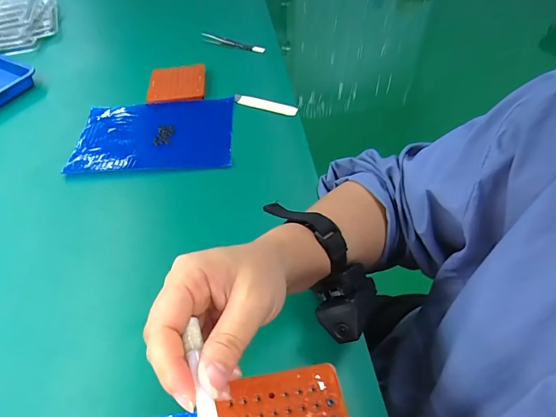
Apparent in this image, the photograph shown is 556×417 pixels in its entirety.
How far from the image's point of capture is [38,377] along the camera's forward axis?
11.44 inches

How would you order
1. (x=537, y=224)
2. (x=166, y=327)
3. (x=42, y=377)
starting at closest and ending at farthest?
(x=166, y=327), (x=537, y=224), (x=42, y=377)

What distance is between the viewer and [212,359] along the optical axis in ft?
0.536

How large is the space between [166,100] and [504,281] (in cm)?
47.9

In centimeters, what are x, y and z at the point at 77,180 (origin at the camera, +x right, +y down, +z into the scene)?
(-26.1, -3.6, 43.4)

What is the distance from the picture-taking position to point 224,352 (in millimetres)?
167

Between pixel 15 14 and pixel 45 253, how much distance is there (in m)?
0.590

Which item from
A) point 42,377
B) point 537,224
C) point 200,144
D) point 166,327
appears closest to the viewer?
point 166,327

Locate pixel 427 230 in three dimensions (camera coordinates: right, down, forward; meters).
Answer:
(0.126, 0.018, 0.308)

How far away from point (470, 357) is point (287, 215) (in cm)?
15.7

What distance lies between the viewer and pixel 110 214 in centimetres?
40.3

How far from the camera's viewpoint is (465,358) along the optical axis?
0.244m

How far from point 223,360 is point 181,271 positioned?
51 millimetres

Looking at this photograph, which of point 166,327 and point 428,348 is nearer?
point 166,327

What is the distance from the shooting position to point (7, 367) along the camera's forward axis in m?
0.296

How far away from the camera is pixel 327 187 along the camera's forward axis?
0.406 metres

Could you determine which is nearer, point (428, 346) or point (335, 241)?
point (335, 241)

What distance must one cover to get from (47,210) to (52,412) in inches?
9.32

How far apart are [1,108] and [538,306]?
721 millimetres

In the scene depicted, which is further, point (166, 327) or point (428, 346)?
point (428, 346)

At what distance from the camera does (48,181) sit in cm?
43.7

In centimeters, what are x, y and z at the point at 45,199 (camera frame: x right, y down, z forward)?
(-29.5, -1.2, 42.0)

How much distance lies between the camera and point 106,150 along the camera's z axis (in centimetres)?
46.8
